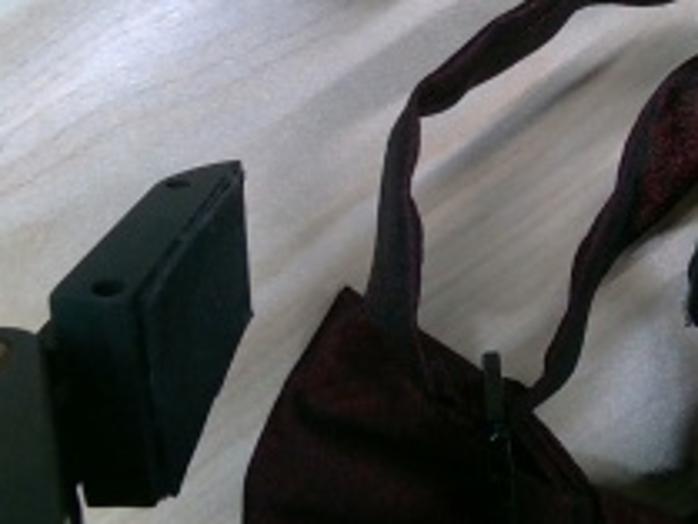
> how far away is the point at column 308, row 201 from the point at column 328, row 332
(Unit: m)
0.023 meters.
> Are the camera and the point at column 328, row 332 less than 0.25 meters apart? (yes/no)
Yes.
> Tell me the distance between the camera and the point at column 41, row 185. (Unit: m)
0.129 meters.
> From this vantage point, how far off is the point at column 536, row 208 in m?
0.120 meters.
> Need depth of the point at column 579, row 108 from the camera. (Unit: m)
0.118 meters.
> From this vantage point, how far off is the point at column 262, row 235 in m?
0.126 meters.
